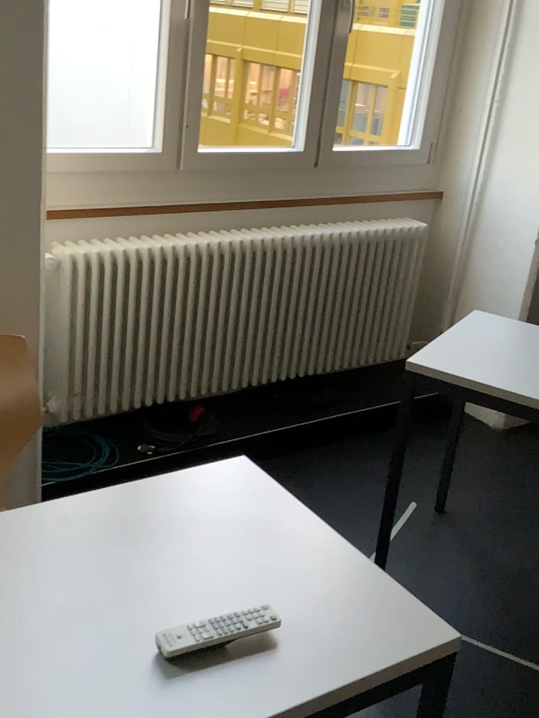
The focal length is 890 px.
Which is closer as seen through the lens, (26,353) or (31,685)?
(31,685)

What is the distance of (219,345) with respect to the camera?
3.26 m

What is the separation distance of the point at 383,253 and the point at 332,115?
0.58 metres

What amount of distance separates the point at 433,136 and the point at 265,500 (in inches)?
98.8

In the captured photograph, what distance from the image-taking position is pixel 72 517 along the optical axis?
154 centimetres

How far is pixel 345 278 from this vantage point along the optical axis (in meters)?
3.51

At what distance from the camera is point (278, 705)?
119cm

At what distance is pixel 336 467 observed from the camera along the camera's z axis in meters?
3.25

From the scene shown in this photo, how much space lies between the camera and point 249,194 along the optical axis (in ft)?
10.6

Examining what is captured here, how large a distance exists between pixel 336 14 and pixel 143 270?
1.18 meters

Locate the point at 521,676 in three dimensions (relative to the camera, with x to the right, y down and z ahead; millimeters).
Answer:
(654, 824, 2378)

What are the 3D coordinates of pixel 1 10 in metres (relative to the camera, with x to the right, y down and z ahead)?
(-0.61, -0.79, 1.98)

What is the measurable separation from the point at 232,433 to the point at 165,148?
3.46ft

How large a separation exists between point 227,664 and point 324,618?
174 millimetres

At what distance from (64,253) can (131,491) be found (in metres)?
1.33

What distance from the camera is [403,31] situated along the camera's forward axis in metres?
3.95

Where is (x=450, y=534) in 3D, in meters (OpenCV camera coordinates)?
(0.60, 0.58, 3.00)

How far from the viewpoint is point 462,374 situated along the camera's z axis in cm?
237

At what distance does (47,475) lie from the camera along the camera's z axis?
2.87 metres
